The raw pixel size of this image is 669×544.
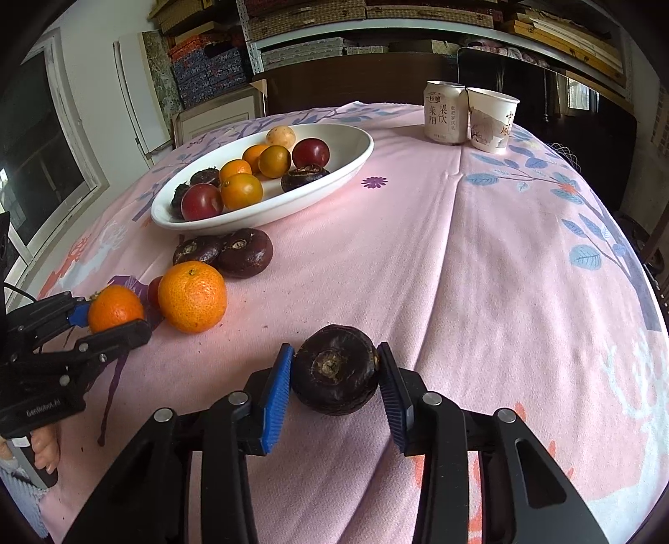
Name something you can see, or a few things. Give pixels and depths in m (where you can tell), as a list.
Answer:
- tabletop (481, 272): 0.148 m
- dark water chestnut (335, 368)

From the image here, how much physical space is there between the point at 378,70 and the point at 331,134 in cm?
85.9

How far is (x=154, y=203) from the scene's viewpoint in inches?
8.78

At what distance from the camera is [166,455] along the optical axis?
47 millimetres

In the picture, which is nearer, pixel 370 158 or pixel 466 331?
pixel 466 331

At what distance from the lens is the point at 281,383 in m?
0.09

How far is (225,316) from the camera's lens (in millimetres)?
160

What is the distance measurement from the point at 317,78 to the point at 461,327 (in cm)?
120.3

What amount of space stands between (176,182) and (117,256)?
12.7 cm

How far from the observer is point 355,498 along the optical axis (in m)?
0.08

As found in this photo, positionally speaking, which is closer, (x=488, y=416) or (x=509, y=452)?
(x=509, y=452)

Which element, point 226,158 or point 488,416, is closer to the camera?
point 488,416

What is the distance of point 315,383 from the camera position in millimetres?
102

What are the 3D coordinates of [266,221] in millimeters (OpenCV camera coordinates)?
(-54, -49, 189)

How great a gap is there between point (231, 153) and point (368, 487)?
41.1cm

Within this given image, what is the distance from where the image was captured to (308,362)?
10.8 cm

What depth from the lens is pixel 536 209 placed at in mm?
174

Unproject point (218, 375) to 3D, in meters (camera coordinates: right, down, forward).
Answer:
(-0.069, 0.052, 0.133)
